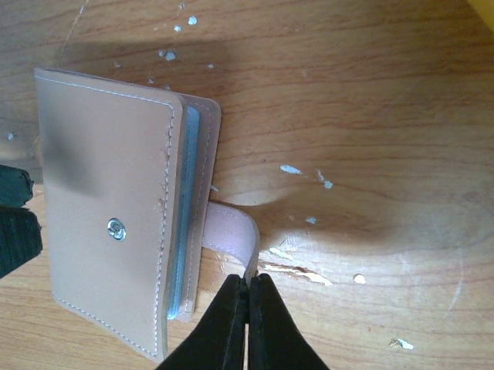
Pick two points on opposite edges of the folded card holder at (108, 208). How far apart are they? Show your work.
Actual size ≈ 7.7 cm
Opposite edges: (47, 219), (224, 205)
Apparent size = sqrt((224 - 47)^2 + (219 - 205)^2) = 178 px
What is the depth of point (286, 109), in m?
0.107
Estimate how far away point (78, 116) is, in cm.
10.8
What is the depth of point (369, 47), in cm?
9.5
